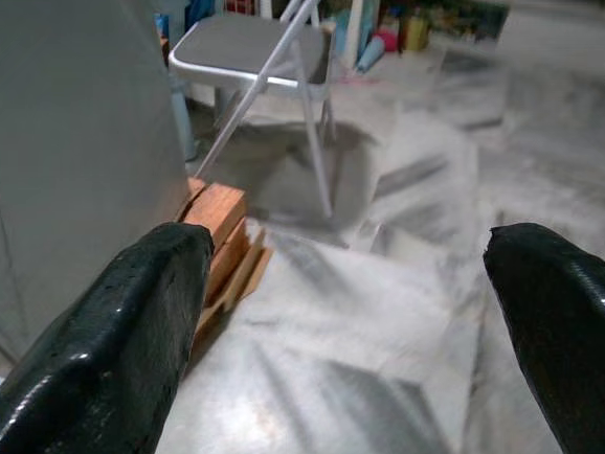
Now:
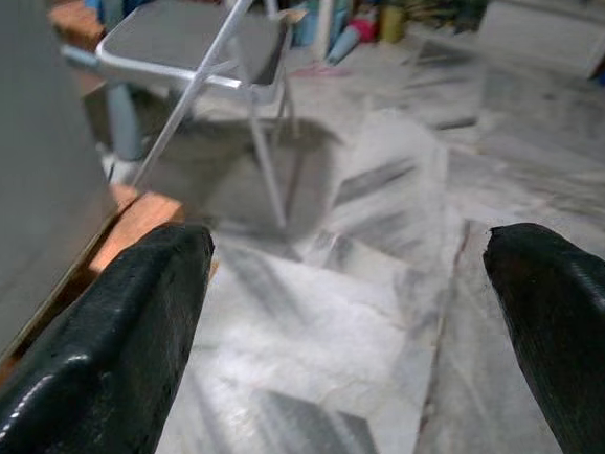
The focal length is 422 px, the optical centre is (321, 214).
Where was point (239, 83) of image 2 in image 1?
[296, 83]
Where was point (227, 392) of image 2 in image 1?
[291, 362]
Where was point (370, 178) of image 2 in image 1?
[405, 174]
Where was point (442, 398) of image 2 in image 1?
[489, 367]
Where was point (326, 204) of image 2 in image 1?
[366, 197]
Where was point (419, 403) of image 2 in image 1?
[468, 371]
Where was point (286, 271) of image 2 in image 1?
[335, 257]
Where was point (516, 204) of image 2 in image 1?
[546, 196]
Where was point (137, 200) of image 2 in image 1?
[205, 189]
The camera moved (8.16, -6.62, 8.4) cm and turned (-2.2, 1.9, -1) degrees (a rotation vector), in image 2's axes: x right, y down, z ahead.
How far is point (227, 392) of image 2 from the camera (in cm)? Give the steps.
Match in image 1: (291, 362)
Lens distortion: small
Without the rotation = (291, 362) rotated by (2.2, -1.9, 1) degrees = (275, 344)
Parallax in x = 275 − 227 = 48 px
Pixels from centre = 275 − 321 = -46 px
Depth = (focal length × move right − pixels from centre × move ahead) ÷ parallax = (422 × 8.16 − (-46) × 8.4) ÷ 48 = (3443.52 − (-386.4)) ÷ 48 = 3829.92 ÷ 48 = 79.8 cm
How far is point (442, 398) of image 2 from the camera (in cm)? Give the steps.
Match in image 1: (489, 367)
Lens distortion: small
Without the rotation = (489, 367) rotated by (2.2, -1.9, 1) degrees = (468, 350)
Parallax in y = 350 − 398 = -48 px
Pixels from centre = 350 − 214 = 136 px
Depth = (focal length × move down − pixels from centre × move ahead) ÷ parallax = (422 × (-6.62) − 136 × 8.4) ÷ (-48) = (-2793.64 − 1142.4) ÷ (-48) = -3936.04 ÷ (-48) = 82.0 cm
